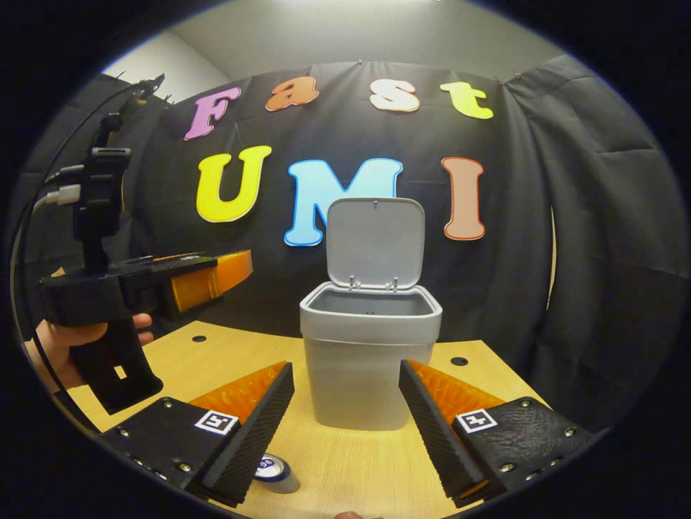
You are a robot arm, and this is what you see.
Question: How much distance separates the camera from the wooden table at (222, 360)?
Answer: 48 cm

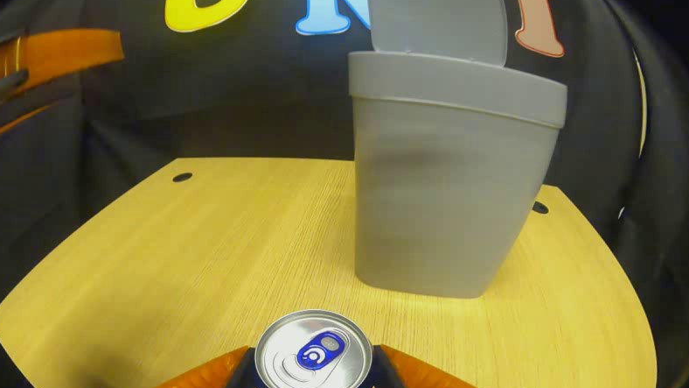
Question: How much distance separates the camera from the garbage bin at (446, 172)?
Answer: 22 cm

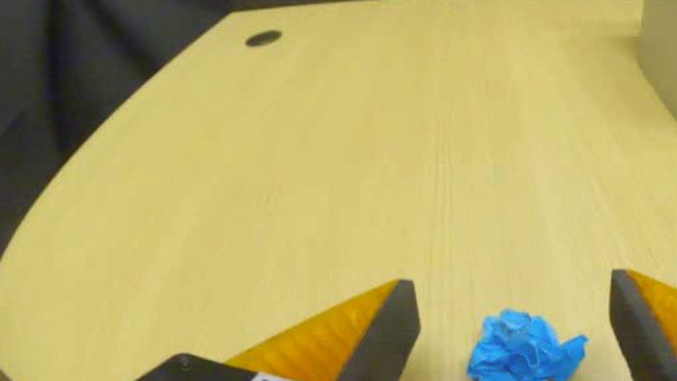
Question: How much distance separates the camera from the wooden desktop at (402, 141)?
Answer: 35 cm

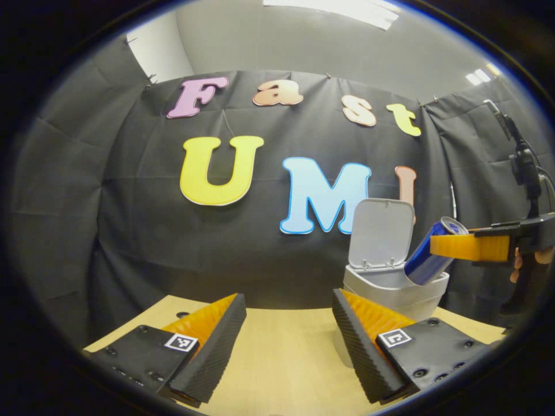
Question: How much distance separates the camera from the spot at pixel (187, 331)?
Answer: 7 cm

